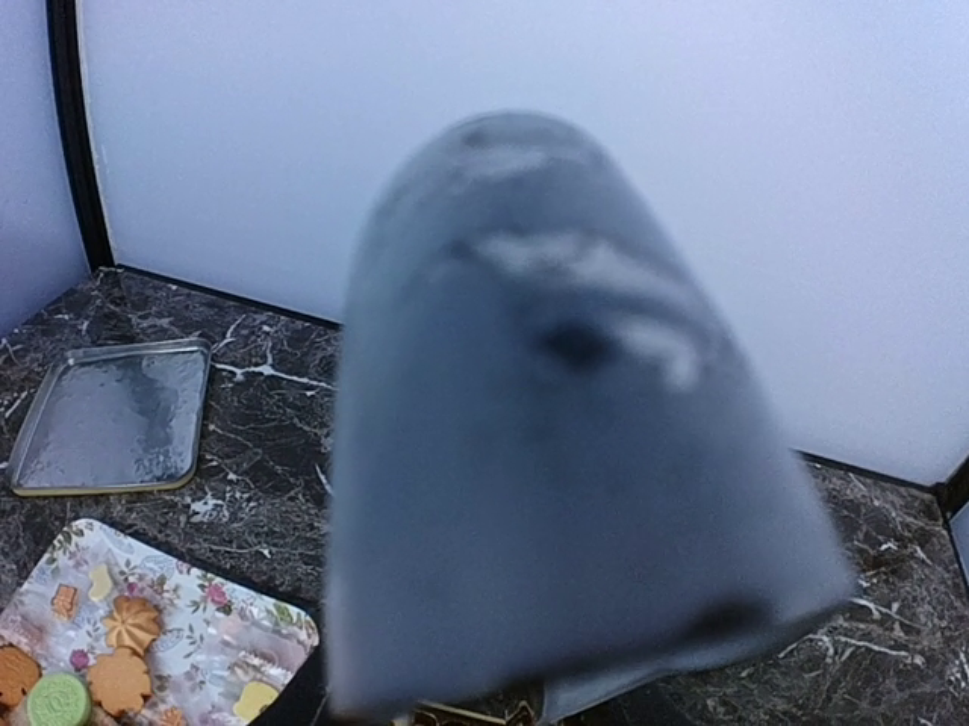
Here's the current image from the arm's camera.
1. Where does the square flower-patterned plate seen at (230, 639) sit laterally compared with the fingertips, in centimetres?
It's 14.6 centimetres left.
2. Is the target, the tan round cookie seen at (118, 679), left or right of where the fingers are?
Left!
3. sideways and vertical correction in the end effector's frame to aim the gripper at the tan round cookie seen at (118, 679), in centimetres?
Go 20.6 centimetres left and 17.2 centimetres down.
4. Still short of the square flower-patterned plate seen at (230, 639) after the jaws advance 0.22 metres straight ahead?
no
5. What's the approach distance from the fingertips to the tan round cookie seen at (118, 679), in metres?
It's 0.052 metres.
